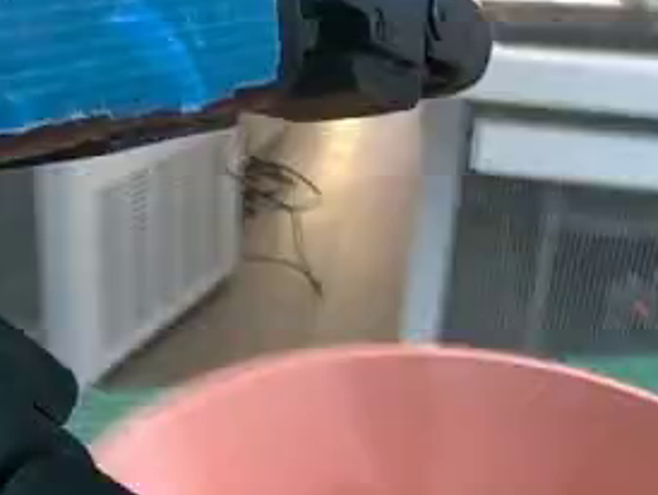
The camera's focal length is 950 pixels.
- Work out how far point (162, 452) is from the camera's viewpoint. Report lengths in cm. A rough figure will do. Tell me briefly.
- About 24 cm.
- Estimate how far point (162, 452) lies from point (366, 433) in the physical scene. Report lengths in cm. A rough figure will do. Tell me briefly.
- Looks like 7 cm.
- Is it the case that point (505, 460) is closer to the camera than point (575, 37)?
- yes
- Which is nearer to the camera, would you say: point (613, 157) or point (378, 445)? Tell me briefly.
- Closer: point (378, 445)
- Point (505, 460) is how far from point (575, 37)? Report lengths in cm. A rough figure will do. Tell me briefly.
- Best guess: 91 cm.
